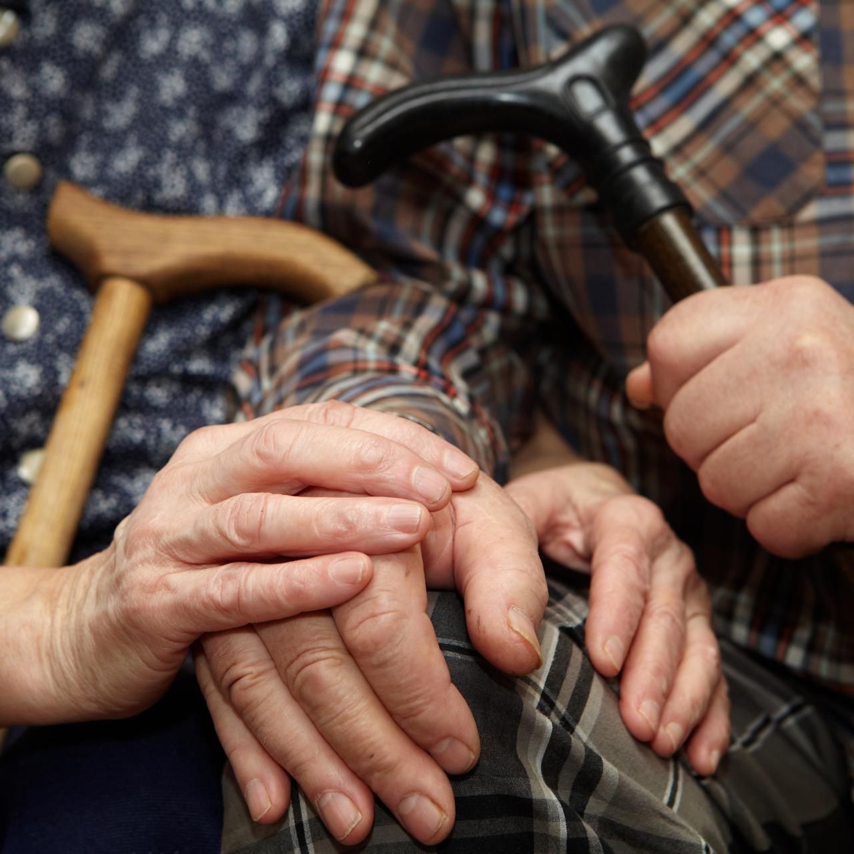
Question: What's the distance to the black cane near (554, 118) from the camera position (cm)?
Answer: Close to 49.2 cm.

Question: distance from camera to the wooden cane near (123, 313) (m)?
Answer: Somewhere near 0.521 m.

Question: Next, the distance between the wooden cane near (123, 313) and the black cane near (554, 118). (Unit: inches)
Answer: Around 7.4 in, point to point.

